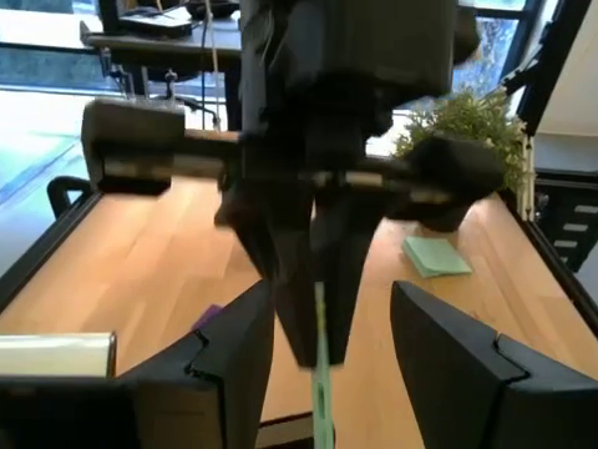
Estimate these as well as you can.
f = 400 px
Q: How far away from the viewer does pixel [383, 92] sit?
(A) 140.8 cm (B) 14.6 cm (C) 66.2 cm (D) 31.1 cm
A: (B) 14.6 cm
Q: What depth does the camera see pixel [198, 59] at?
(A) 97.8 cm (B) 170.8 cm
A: (A) 97.8 cm
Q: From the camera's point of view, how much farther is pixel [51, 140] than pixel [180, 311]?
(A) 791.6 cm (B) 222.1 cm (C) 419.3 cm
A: (B) 222.1 cm
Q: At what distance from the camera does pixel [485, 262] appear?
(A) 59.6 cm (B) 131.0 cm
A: (A) 59.6 cm
